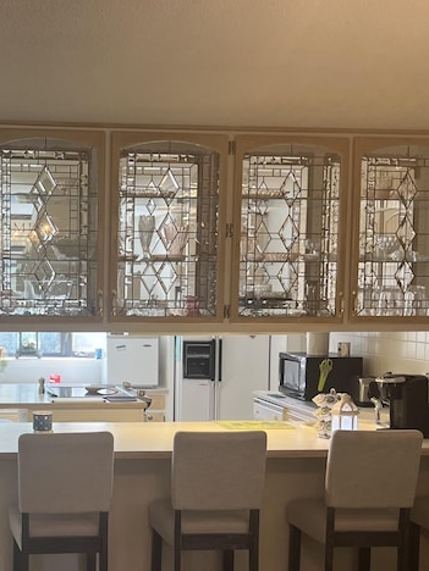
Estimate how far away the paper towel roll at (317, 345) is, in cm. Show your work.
Edges: (317, 332), (317, 356)
Physical span ≈ 16.9 cm
Span in pixels = 356 - 332 = 24 px
Focal length ≈ 760 px
Depth = focal length · physical span / span in pixels = 760 · 16.9 / 24 = 535.2 cm
